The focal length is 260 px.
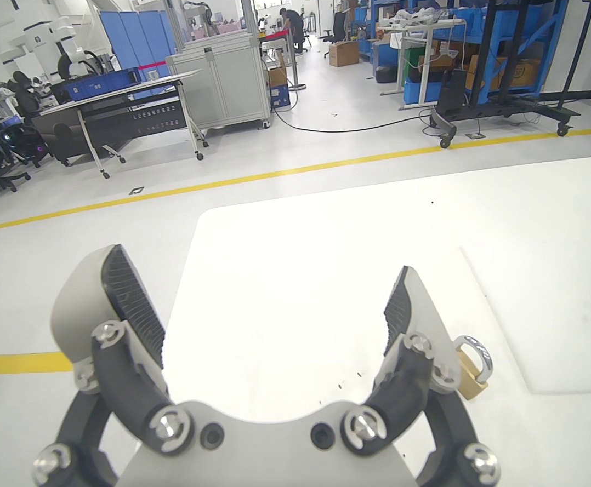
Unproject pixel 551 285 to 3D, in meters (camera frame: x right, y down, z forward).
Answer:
(0.308, 0.050, 0.318)

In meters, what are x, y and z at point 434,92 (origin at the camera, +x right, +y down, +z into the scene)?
(1.457, -1.582, 2.853)

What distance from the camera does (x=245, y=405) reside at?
25.3 cm

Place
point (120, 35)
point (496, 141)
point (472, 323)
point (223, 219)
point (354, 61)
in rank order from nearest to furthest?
1. point (472, 323)
2. point (223, 219)
3. point (496, 141)
4. point (120, 35)
5. point (354, 61)

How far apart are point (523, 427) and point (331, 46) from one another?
6755mm

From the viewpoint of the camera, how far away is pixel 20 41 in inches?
118.00

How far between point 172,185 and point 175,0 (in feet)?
5.653

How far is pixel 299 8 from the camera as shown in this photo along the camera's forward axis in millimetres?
6024

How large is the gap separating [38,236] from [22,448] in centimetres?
176.7

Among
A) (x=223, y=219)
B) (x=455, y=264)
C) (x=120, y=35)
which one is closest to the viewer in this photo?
(x=455, y=264)

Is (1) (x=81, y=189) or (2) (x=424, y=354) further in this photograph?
(1) (x=81, y=189)

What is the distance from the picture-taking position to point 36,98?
2.877 m

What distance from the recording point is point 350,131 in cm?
262.7

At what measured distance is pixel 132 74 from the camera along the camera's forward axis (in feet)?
7.308

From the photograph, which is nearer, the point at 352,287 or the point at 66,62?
the point at 352,287

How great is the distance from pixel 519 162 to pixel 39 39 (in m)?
4.861

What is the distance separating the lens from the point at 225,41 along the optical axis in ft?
8.087

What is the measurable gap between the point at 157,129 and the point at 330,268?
280.3cm

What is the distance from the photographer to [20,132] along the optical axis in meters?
3.242

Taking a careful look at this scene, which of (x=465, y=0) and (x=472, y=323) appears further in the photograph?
(x=465, y=0)

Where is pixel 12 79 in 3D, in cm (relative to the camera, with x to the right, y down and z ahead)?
(-381.8, -225.8, 300.7)

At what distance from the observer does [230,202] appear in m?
1.932

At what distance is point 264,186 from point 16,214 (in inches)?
102.70
